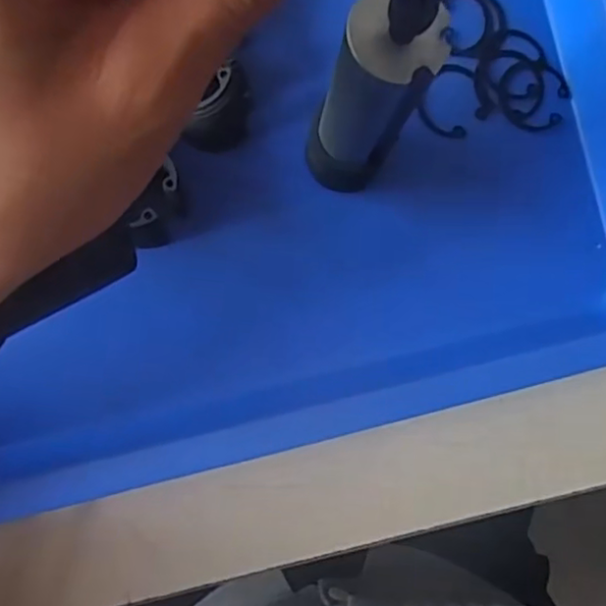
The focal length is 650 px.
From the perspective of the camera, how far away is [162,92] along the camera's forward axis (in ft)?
0.380

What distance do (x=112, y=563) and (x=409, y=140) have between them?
231 millimetres

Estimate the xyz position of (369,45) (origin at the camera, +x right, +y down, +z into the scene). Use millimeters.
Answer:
(19, -74, 184)

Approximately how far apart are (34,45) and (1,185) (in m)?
0.024

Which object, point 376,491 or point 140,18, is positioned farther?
point 376,491

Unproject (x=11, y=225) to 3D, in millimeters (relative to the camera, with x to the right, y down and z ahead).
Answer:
(-51, -14, 119)

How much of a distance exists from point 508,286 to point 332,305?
0.086m

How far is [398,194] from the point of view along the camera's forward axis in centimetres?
31.3

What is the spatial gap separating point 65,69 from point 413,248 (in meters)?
0.227

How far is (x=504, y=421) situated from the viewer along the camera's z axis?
1.001ft

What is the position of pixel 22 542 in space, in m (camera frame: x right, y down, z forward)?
(-0.117, 0.100, 0.289)

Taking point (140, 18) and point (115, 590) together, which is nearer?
point (140, 18)

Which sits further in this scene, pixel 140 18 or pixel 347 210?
pixel 347 210

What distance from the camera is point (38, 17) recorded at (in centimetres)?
10.5

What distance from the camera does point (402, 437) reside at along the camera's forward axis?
0.304m

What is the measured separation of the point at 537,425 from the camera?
1.004 feet

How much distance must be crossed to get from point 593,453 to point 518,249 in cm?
10.4

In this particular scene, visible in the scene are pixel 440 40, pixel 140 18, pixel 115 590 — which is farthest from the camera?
pixel 115 590

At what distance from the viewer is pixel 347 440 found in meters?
0.302

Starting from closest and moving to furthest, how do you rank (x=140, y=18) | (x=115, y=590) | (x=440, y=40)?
1. (x=140, y=18)
2. (x=440, y=40)
3. (x=115, y=590)

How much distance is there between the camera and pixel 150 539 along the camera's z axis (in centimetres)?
29.0

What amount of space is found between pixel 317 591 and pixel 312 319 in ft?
0.492

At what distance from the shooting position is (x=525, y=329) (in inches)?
11.97
